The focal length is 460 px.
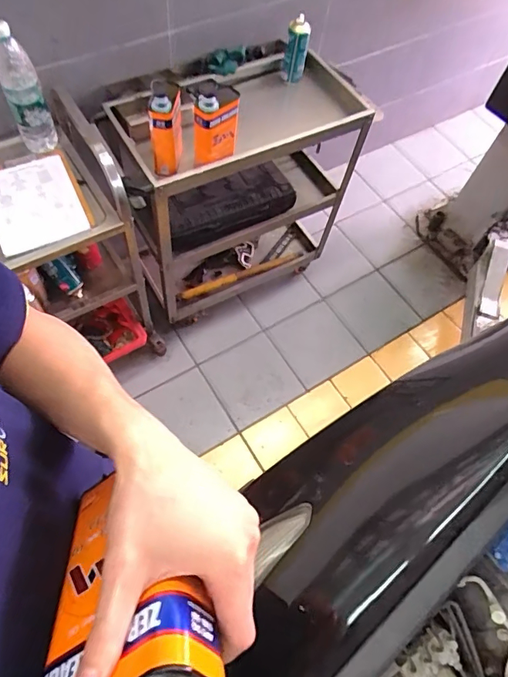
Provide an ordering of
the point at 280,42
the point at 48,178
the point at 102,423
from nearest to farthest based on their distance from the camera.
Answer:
the point at 102,423 < the point at 48,178 < the point at 280,42

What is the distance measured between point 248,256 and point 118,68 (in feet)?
2.830

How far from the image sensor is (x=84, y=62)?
123.1 centimetres

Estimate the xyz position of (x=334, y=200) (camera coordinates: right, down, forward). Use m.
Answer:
(0.287, -0.501, 1.649)

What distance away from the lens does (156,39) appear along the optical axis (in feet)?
4.300

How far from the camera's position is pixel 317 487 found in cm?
108.4

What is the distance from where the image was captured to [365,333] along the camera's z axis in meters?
1.959

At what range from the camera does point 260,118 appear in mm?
1420

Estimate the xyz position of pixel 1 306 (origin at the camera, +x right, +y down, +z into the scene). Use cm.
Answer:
(-22.0, -2.9, 39.0)

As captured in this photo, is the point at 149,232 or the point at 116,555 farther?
the point at 149,232

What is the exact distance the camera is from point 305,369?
1850mm

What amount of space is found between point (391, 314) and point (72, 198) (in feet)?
4.579

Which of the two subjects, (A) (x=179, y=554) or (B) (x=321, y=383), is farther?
(B) (x=321, y=383)

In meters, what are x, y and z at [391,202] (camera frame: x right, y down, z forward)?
(0.699, -0.699, 2.340)

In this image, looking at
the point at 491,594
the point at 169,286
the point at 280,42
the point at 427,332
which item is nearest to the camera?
the point at 491,594

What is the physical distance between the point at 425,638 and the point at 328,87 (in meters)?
1.455

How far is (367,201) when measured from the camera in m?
2.311

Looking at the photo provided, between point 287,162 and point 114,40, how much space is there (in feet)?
2.360

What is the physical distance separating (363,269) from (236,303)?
0.639m

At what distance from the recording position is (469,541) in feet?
2.205

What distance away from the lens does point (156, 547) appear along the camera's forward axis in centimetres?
28.7

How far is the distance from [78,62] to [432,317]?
5.352 ft

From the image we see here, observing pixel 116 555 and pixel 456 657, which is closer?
pixel 116 555
